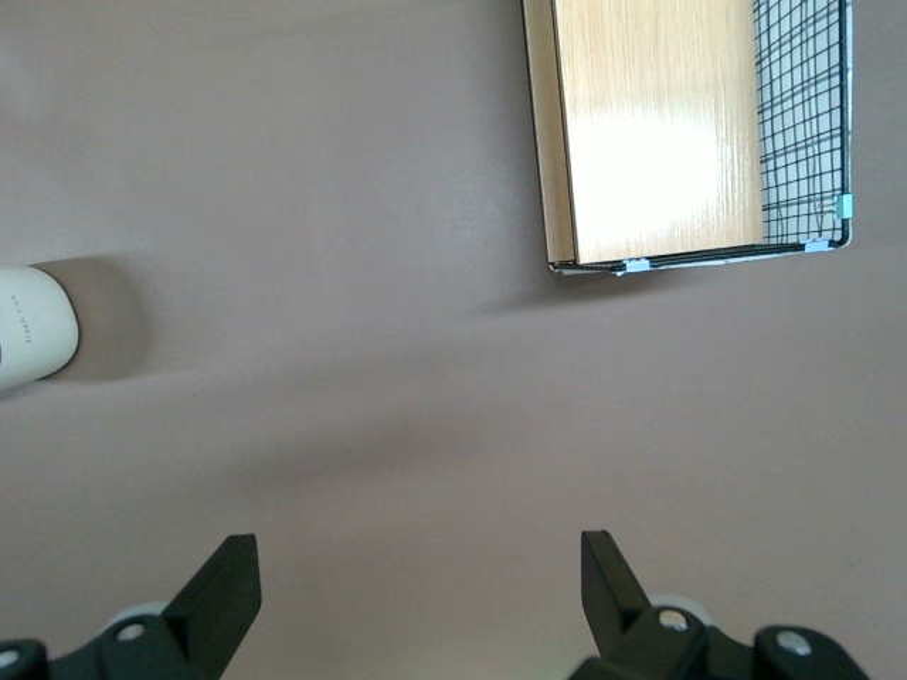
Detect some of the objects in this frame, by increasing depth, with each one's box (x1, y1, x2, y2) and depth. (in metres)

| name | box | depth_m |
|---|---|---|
| black wire basket | [558, 0, 853, 275] | 0.378 |
| light wooden board | [526, 0, 762, 264] | 0.436 |
| white cylindrical container | [0, 266, 79, 390] | 0.548 |
| light wooden board | [523, 0, 575, 262] | 0.583 |

